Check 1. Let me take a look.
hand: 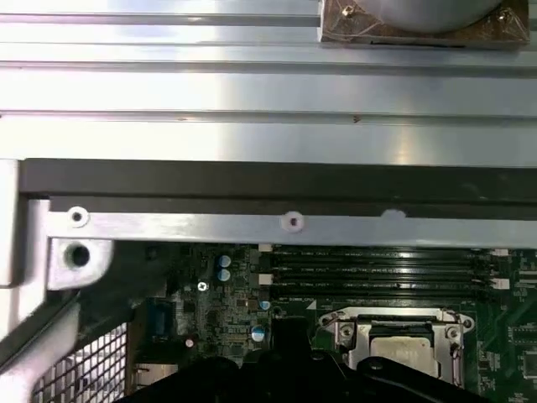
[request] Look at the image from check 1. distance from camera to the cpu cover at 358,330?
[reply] About 21.2 centimeters from the camera.
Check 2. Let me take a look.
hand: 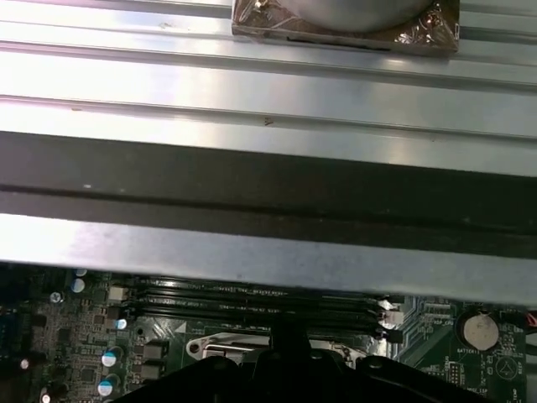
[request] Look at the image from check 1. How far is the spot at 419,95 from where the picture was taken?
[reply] Depth: 26.0 centimeters.
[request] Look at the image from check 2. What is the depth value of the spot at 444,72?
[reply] Roughly 23.8 centimeters from the viewpoint.
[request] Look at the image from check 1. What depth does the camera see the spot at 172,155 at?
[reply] Somewhere near 25.6 centimeters.
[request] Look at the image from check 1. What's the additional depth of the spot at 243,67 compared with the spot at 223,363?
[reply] Depth difference is 15.4 centimeters.
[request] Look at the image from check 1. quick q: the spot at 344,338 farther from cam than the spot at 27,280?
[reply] yep
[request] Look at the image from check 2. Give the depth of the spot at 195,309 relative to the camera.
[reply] About 18.9 centimeters from the camera.
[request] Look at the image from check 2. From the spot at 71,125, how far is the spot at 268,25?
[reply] It's about 15.4 centimeters.
